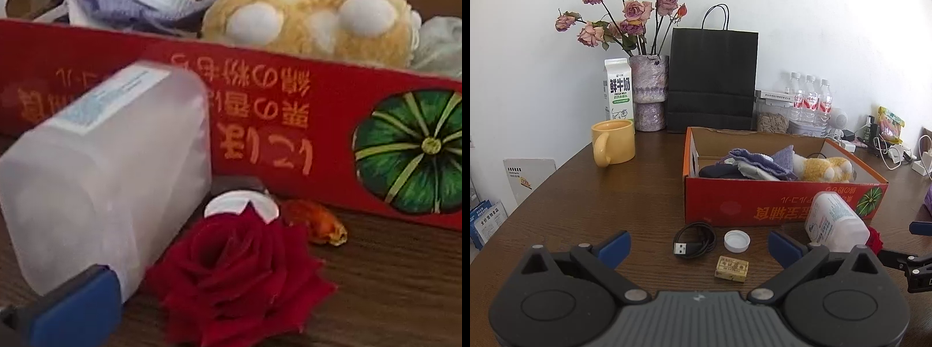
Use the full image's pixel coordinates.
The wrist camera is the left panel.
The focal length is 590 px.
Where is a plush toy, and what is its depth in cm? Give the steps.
Position in the image: (311, 25)
Edge pixels: (211, 5), (419, 31)
Apparent size = sqrt((419 - 211)^2 + (31 - 5)^2) = 210 px
True size: about 9.6 cm
Depth = focal length * true size / apparent size = 590 * 9.6 / 210 = 27.0 cm
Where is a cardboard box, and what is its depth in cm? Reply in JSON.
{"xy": [233, 116], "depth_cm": 24.3}
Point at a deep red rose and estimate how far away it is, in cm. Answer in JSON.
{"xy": [244, 278], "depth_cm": 17.5}
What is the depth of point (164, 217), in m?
0.20
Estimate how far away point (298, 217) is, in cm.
23.7
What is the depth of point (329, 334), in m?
0.20
